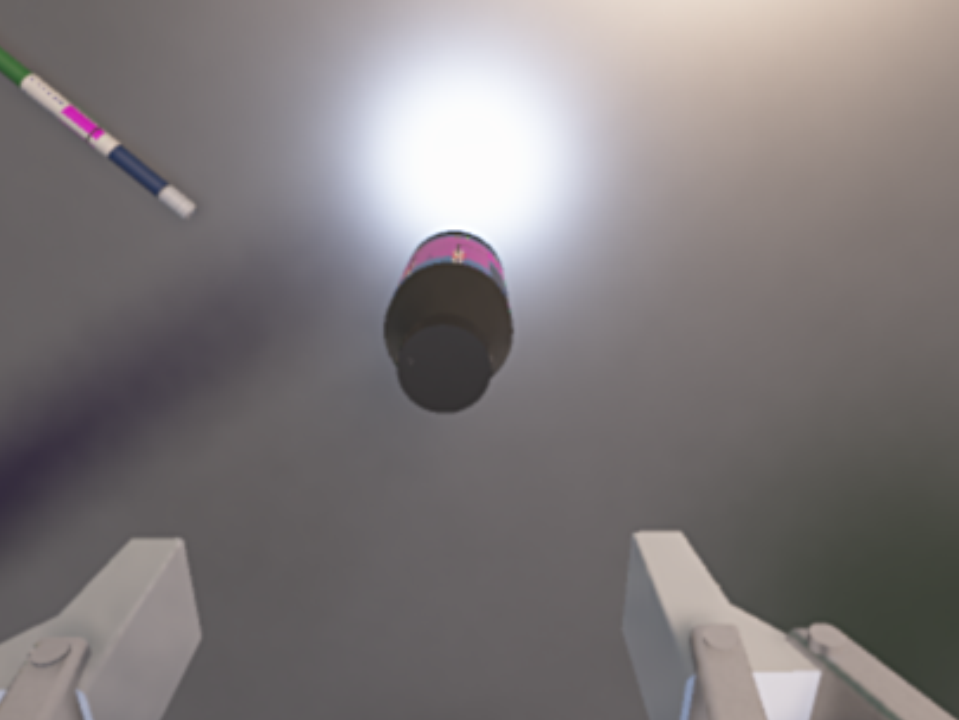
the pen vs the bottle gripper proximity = bottle
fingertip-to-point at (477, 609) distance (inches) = 11.9
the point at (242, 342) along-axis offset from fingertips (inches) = 9.0
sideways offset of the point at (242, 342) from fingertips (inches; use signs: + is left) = 4.1
